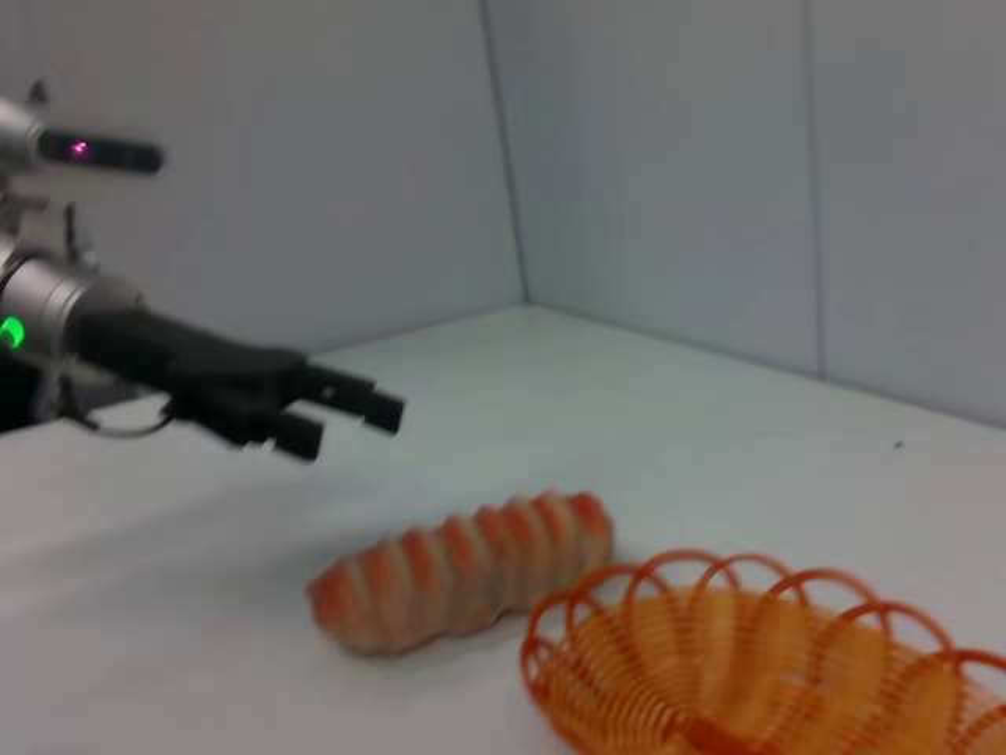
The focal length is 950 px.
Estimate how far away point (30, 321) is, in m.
0.457
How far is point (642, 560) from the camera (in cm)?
47.2
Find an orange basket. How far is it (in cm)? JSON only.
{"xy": [725, 667], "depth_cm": 35.3}
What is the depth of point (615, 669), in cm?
35.3
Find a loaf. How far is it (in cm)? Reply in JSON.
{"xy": [425, 585], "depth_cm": 41.1}
